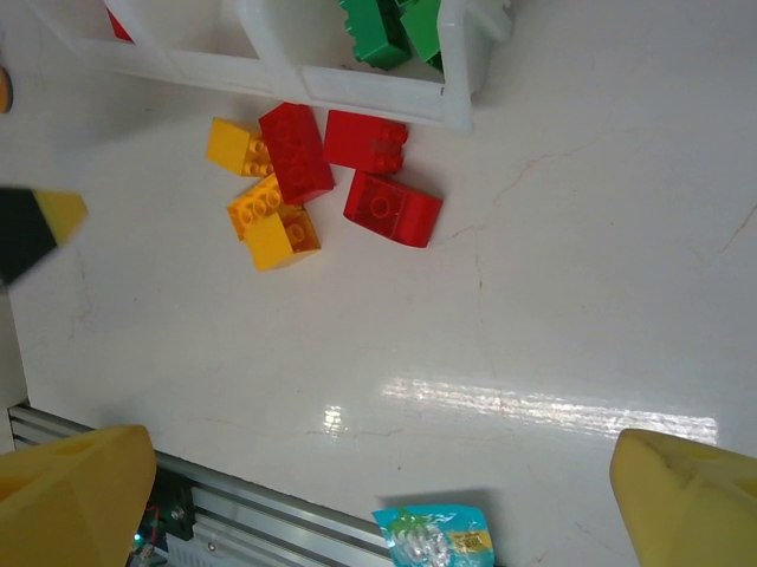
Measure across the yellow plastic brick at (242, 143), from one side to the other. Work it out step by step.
Real size ~ 3.6 cm
Edges: (237, 173), (246, 123)
Apparent size = sqrt((246 - 237)**2 + (173 - 123)**2) = 51 px
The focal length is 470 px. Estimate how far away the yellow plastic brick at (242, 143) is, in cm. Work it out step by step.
Depth = focal length * real size / apparent size = 470 * 3.6 / 51 = 33.2 cm
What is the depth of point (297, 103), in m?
0.312
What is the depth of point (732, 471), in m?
0.072
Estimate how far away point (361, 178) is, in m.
0.292
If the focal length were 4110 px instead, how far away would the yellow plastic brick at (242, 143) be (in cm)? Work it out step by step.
Depth = focal length * real size / apparent size = 4110 * 3.6 / 51 = 290.1 cm
